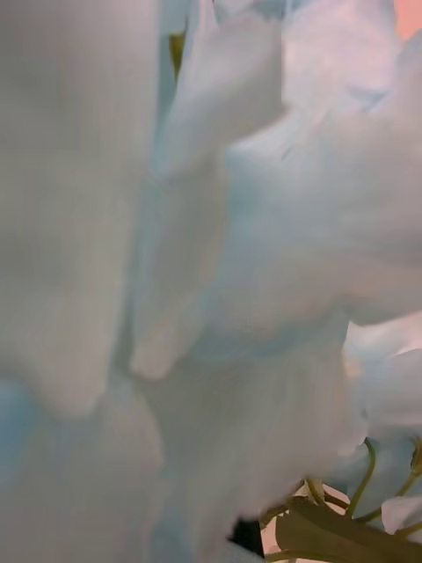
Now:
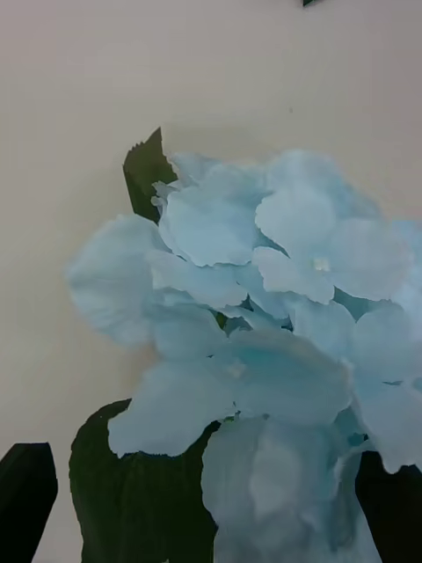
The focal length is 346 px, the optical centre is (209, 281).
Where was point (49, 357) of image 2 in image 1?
out of view
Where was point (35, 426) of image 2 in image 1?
out of view
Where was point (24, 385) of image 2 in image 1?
out of view
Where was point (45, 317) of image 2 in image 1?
out of view
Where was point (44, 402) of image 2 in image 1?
out of view
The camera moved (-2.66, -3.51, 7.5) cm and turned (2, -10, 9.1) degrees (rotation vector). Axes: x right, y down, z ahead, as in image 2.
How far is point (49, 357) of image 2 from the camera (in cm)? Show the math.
In image 1: out of view, so can't triangulate
Depth by eye: about 18.9 cm
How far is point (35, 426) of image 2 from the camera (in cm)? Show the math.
In image 1: out of view, so can't triangulate
Depth by eye: about 19.5 cm
